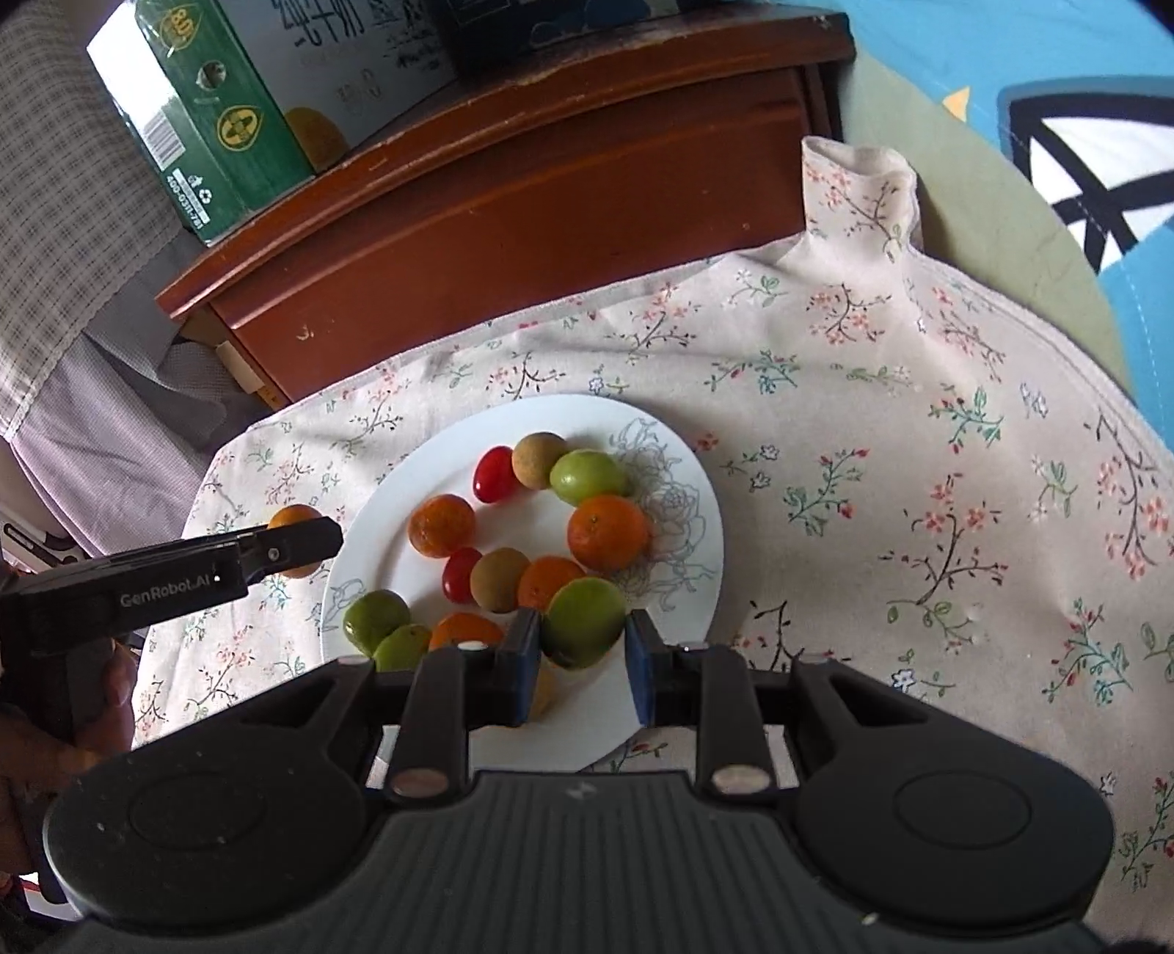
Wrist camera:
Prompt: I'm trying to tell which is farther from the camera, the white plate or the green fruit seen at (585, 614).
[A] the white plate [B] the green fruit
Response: A

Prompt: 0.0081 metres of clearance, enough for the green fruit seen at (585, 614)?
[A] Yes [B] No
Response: B

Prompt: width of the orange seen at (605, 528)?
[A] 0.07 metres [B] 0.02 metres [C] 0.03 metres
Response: C

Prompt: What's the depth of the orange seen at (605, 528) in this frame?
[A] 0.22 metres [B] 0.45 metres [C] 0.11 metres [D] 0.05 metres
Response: A

